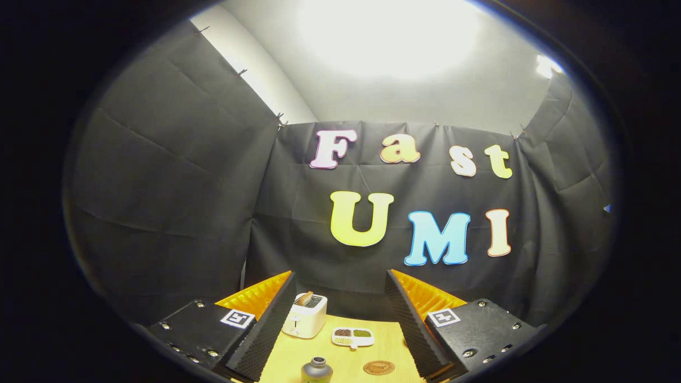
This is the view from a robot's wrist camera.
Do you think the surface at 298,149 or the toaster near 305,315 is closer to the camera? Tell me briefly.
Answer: Pretty sure it's the toaster near 305,315.
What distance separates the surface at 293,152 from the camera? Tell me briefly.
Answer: It's 115.5 cm away.
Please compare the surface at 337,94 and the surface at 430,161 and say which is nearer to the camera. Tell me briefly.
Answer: The surface at 430,161 is in front.
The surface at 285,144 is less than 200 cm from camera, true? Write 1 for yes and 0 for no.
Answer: 1
